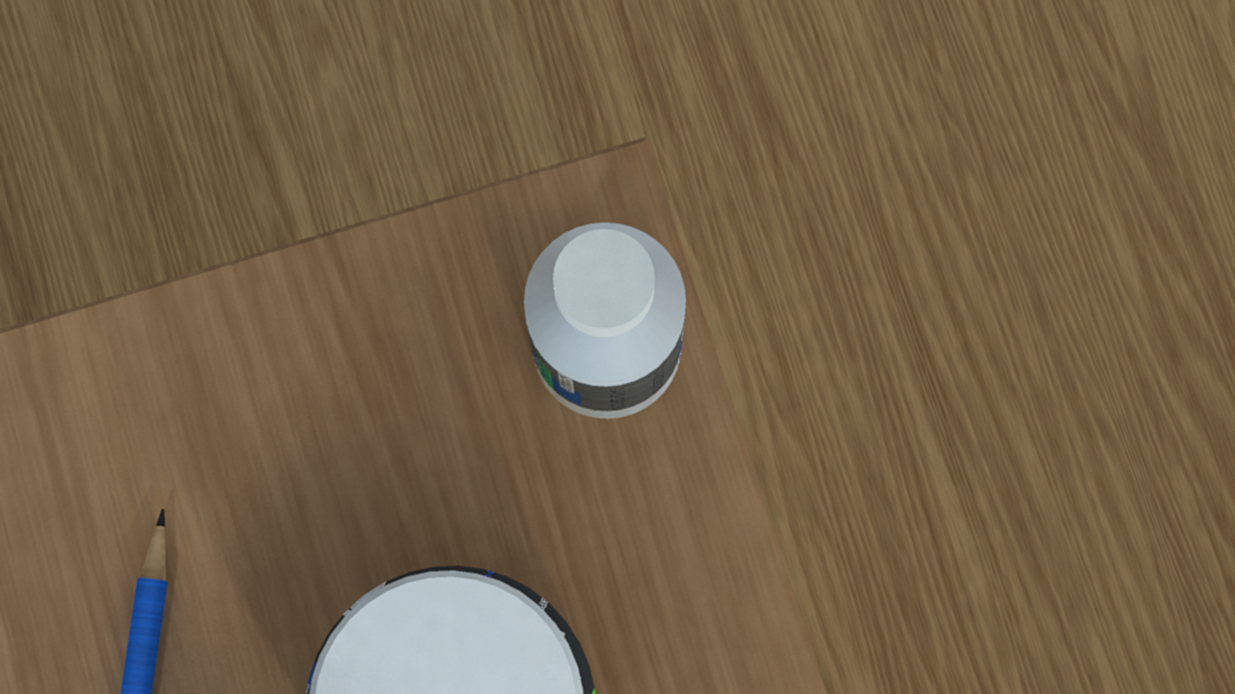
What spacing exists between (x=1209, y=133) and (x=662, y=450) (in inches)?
38.44

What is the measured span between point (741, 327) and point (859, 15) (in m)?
0.238

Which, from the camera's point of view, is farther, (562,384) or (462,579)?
(562,384)

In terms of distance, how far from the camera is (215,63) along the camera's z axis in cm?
169.9

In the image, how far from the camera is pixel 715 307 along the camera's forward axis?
65.48 inches

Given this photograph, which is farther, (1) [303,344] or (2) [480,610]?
(1) [303,344]

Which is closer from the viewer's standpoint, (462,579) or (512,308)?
(462,579)

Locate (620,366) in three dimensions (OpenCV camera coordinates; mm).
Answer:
(1, 6, 741)

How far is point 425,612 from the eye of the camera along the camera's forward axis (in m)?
0.706

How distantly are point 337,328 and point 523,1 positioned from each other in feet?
3.012

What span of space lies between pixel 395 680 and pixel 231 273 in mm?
184

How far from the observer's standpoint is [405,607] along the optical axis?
0.706 meters

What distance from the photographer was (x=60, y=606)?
80.2cm

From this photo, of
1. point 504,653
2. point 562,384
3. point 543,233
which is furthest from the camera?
point 543,233

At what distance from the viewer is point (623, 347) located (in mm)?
735

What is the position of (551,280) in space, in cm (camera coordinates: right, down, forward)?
(-2.0, -2.0, 73.6)

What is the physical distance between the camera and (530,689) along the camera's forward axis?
2.300 ft

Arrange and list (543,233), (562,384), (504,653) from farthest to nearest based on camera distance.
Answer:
(543,233)
(562,384)
(504,653)

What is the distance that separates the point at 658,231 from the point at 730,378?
0.832 meters

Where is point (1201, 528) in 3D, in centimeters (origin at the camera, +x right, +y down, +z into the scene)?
(39.1, 12.2, 163.2)

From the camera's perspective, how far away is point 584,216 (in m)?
0.827

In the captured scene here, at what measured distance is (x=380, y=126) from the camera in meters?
1.689

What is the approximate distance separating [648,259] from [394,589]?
0.400ft
